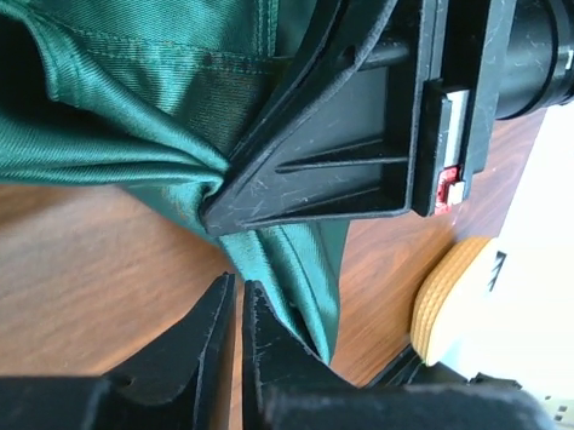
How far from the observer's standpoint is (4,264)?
15.0cm

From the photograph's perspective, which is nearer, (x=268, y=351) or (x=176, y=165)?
(x=268, y=351)

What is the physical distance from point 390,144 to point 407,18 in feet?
0.153

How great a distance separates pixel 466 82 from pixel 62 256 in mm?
154

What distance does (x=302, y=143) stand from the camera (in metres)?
0.173

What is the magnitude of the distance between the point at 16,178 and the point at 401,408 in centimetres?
12.7

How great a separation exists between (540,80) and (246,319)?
0.492 ft

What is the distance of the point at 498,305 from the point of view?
0.817m

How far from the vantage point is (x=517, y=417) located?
0.112 feet

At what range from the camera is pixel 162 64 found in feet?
0.539

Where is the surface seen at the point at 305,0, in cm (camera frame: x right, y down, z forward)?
(0.8, -9.3, 20.3)

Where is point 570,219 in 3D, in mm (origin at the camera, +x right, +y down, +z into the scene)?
(410, 7, 696)

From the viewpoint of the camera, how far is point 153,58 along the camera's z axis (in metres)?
0.160

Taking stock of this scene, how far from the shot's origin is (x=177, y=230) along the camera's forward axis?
0.205 m

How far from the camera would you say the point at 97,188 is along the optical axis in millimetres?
165

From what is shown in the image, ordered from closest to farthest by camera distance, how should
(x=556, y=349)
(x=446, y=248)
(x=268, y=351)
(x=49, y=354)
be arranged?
(x=268, y=351) → (x=49, y=354) → (x=446, y=248) → (x=556, y=349)

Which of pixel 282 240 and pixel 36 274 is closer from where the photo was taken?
pixel 36 274

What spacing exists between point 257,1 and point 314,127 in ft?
0.189

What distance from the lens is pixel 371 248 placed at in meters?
0.375

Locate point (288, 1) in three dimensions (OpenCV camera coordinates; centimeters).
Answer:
(0.1, -9.0, 19.7)

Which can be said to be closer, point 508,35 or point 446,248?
point 508,35

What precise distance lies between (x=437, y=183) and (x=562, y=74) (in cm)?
6.6

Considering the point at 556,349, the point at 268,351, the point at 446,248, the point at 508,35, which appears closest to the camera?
the point at 268,351
